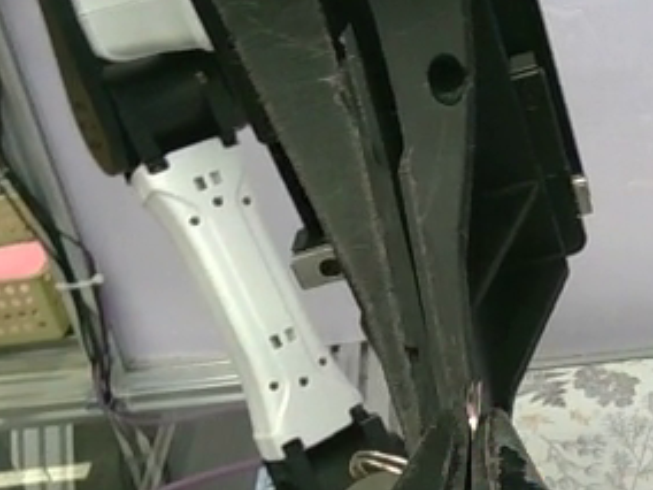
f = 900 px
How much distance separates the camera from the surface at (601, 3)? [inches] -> 28.9
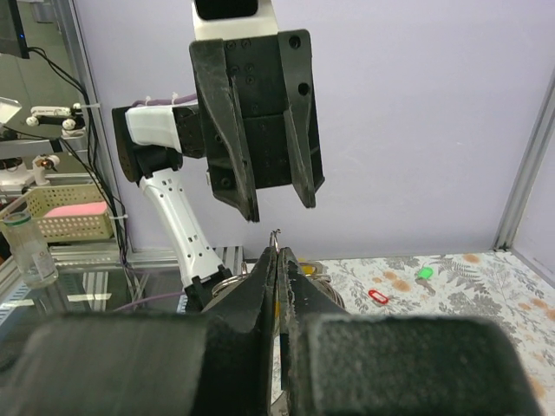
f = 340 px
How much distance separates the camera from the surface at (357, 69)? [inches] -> 28.3
